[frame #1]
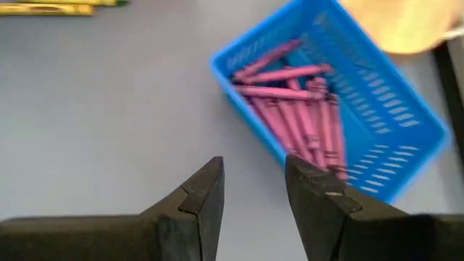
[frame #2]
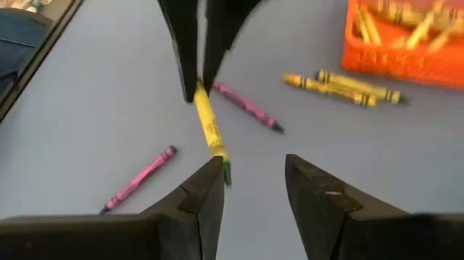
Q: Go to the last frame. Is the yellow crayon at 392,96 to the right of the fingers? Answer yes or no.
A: Yes.
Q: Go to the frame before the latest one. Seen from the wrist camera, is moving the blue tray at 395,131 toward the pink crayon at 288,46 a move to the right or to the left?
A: Left.
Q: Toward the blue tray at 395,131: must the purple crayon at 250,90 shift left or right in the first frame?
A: Right.
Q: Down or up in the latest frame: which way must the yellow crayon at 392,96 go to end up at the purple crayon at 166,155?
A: Down.
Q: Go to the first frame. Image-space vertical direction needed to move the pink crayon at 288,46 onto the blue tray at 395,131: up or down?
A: Down.
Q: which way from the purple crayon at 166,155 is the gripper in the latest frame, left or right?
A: Right.
